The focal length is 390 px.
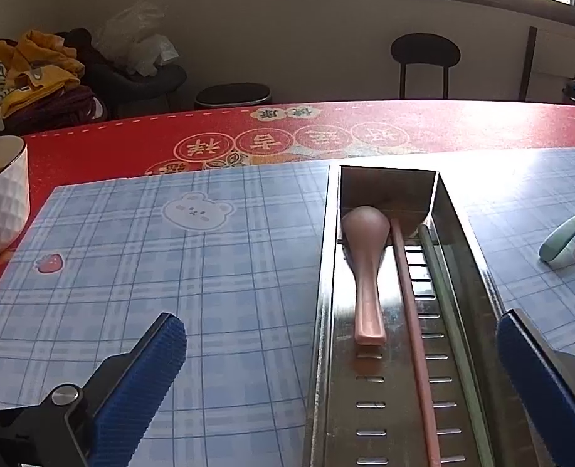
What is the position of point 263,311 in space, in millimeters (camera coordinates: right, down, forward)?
(-16, 48, 235)

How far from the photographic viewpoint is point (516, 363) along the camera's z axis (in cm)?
8.6

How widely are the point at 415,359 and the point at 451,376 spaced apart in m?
0.022

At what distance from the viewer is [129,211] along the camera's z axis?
0.332 m

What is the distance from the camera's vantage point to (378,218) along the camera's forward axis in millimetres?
279

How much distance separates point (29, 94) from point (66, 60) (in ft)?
0.661

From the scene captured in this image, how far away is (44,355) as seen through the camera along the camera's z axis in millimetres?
201

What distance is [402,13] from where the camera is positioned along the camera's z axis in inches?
44.16

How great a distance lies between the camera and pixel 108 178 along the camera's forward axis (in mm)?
387

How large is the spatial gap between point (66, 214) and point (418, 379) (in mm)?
330

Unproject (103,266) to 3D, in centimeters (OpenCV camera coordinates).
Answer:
(-14.1, 2.7, 27.2)

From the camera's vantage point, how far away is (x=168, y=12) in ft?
3.389

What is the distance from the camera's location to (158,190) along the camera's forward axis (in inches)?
14.22

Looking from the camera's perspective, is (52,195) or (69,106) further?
(69,106)

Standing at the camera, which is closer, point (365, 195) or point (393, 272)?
point (393, 272)

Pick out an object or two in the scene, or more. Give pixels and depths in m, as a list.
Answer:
- metal tray (342,414): 0.175 m

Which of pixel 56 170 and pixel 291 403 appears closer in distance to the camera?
pixel 291 403

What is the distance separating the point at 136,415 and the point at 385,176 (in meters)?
0.267
